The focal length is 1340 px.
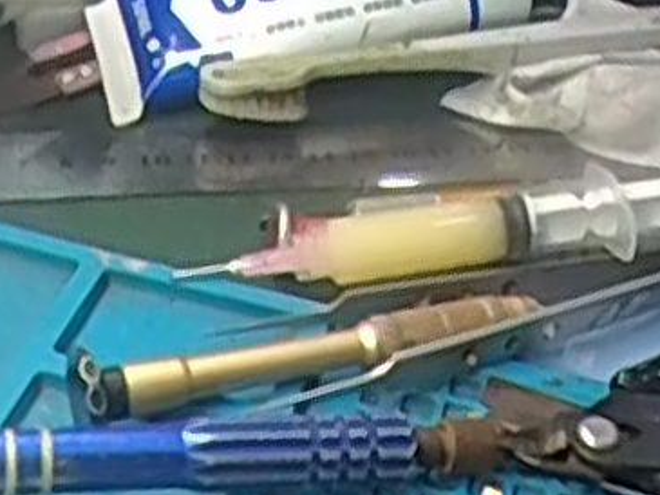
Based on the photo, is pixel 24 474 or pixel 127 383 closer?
pixel 24 474

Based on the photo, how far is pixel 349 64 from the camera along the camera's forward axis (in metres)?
0.328

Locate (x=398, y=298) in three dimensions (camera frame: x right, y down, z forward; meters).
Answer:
(0.014, 0.010, 0.270)

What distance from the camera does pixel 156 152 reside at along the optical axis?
318mm

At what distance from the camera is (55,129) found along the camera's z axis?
322 millimetres

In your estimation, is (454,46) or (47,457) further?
(454,46)

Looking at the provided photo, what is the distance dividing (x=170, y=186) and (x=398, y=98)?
0.209ft

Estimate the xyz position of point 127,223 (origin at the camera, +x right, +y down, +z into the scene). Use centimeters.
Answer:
(-4.6, -0.5, 30.0)

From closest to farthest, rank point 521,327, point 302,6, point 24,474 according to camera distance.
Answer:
1. point 24,474
2. point 521,327
3. point 302,6

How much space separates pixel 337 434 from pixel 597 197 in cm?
8.9

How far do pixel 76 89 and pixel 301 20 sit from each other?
5.9 centimetres

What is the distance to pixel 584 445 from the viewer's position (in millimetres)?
239

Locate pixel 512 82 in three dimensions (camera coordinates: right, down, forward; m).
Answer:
(0.046, -0.042, 0.337)

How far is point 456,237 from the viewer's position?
10.94 inches

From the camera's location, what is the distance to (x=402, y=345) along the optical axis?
0.836ft

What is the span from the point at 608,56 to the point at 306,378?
5.44 inches

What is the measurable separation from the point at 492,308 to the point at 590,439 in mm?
36

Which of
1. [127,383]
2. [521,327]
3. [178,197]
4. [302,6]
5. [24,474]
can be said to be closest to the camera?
[24,474]

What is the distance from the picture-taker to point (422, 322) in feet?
0.843

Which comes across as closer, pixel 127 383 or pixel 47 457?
pixel 47 457

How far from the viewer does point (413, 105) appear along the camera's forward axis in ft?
1.107

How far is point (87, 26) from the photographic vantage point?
34.3 cm
